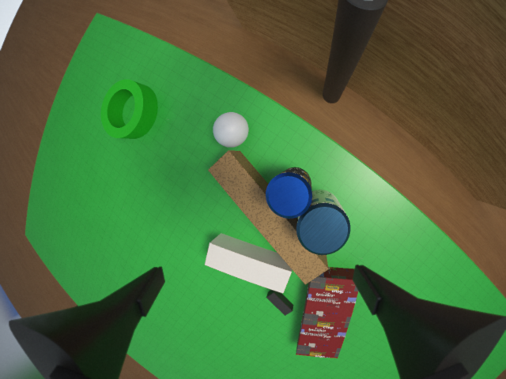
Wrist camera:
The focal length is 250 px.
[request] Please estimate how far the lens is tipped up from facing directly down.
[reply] 15°
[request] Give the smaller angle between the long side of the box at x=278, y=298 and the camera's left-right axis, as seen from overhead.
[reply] 46°
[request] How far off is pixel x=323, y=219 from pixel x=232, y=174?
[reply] 0.15 metres
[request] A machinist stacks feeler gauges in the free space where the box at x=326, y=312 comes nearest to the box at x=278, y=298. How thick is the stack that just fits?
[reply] 0.02 metres
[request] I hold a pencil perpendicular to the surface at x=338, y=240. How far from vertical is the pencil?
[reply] 1°
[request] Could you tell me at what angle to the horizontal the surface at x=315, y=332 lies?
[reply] 0°
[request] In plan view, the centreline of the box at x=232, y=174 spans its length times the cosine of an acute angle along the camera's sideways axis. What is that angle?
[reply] 49°
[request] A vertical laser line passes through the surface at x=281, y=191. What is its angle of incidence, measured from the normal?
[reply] 0°
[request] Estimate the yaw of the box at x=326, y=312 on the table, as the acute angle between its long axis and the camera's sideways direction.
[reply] 87°
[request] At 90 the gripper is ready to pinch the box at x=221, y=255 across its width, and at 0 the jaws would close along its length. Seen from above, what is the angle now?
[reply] 16°
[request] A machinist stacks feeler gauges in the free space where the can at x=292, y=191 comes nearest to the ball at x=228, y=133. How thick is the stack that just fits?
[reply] 0.08 metres
